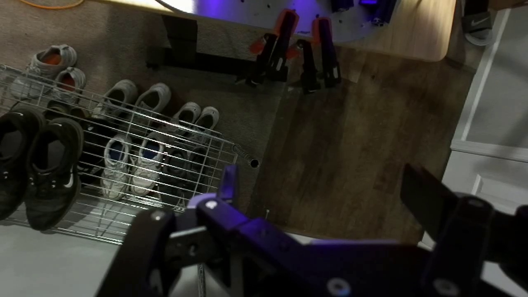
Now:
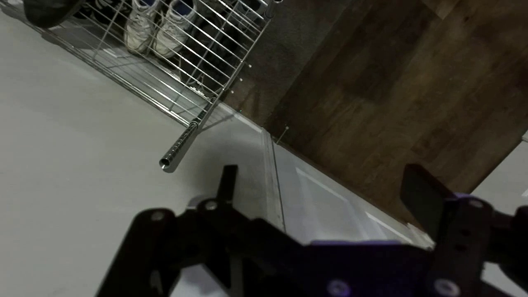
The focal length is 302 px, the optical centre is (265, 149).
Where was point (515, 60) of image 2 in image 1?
[420, 94]
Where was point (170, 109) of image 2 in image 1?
hidden
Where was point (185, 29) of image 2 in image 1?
[156, 167]
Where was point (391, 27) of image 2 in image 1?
[320, 101]
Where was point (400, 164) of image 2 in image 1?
[370, 203]
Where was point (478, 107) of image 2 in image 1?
[409, 137]
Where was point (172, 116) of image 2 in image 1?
hidden
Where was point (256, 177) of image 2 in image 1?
hidden
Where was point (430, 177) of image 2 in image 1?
on the gripper
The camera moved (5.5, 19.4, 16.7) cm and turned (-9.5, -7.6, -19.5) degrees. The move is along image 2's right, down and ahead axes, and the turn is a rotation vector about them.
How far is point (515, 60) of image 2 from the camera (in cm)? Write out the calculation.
In image 1: (420, 94)
Lens distortion: small
Without the rotation = (420, 94) rotated by (9.5, 7.6, 19.5) degrees = (500, 104)
Shift in y = 104 - 60 = 44 px
Pixels from centre = 104 - 149 = -45 px
Depth = (focal length * move down - pixels from centre * move ahead) / shift = (302 * 19.4 - (-45) * 16.7) / 44 = (5858.8 - (-751.5)) / 44 = 6610.3 / 44 = 150.2 cm
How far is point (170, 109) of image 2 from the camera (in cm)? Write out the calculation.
In image 1: hidden, so can't triangulate
Depth ≈ 98.1 cm
